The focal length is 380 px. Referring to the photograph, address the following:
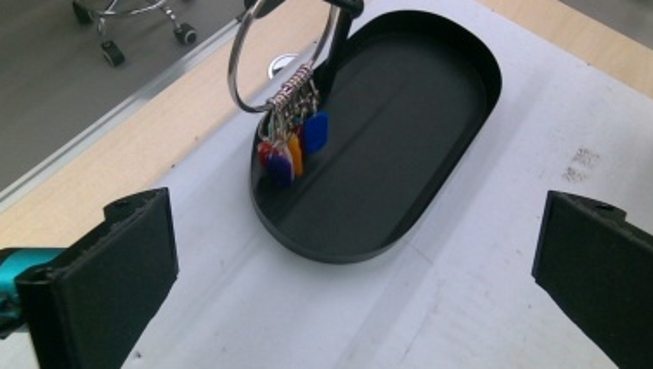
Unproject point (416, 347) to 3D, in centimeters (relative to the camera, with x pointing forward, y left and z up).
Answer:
(27.8, -6.6, -12.0)

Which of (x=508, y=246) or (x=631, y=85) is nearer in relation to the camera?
(x=508, y=246)

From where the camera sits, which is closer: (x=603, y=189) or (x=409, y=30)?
(x=603, y=189)

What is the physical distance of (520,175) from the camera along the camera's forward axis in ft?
1.18

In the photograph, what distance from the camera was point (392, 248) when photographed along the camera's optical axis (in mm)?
310

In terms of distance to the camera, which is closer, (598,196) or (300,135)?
(300,135)

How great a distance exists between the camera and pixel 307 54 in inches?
15.62

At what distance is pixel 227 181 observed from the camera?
12.54 inches

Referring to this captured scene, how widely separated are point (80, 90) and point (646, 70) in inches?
50.51

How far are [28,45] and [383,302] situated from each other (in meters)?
1.38

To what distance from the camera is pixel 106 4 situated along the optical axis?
1.20 metres

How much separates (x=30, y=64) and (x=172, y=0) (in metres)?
0.49

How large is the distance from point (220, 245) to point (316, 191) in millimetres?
90

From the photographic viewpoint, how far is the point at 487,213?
33.7 centimetres

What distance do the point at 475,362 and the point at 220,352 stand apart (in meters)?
0.18

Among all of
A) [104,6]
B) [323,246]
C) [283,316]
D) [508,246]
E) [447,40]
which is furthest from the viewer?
[104,6]

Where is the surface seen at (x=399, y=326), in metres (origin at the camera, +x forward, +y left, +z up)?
(0.284, -0.054, -0.107)

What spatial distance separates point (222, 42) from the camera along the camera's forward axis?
1201 millimetres

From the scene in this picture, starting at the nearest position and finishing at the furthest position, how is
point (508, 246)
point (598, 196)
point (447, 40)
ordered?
1. point (508, 246)
2. point (598, 196)
3. point (447, 40)

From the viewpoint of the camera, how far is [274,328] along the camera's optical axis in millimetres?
272

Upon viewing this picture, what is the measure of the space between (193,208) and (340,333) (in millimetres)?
152

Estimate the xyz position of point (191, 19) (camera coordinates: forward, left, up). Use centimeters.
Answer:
(124.1, 45.5, 55.5)

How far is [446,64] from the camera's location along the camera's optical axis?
0.41m
